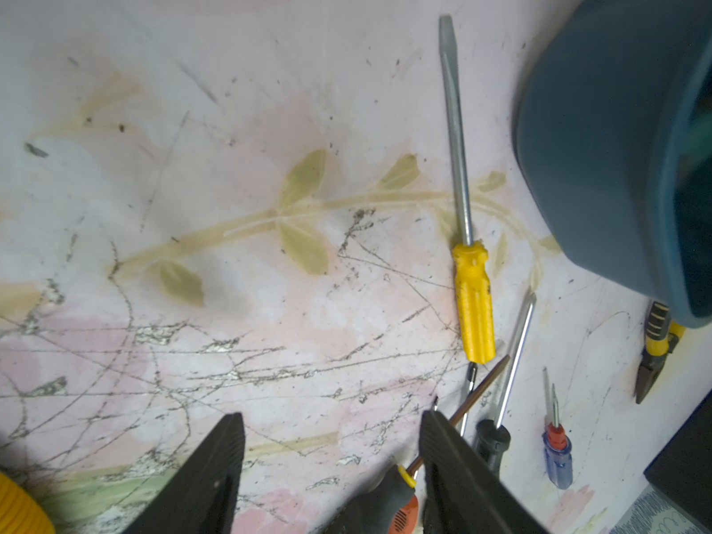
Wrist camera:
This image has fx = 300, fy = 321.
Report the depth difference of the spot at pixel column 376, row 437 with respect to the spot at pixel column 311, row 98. 8.4 centimetres
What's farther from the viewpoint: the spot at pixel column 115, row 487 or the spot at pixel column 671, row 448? the spot at pixel column 671, row 448
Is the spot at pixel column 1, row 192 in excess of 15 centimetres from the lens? no
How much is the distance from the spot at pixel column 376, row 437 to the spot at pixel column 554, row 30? 22.3 centimetres
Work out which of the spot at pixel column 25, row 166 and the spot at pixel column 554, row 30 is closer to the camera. the spot at pixel column 25, row 166
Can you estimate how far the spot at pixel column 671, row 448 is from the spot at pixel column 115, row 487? 71.8 centimetres
